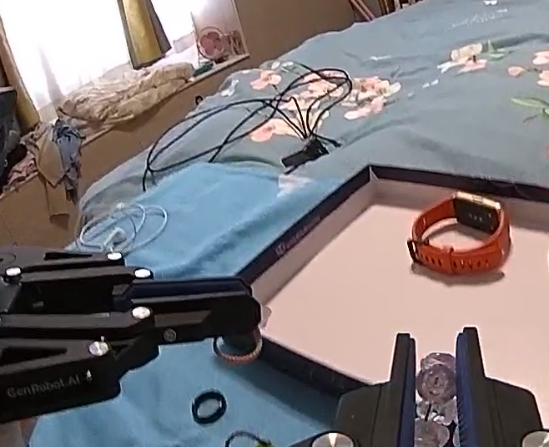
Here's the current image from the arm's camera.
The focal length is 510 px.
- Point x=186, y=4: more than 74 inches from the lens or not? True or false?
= True
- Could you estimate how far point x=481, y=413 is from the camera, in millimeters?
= 81
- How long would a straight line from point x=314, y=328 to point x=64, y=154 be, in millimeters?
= 2026
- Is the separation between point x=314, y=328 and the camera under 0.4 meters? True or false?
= True
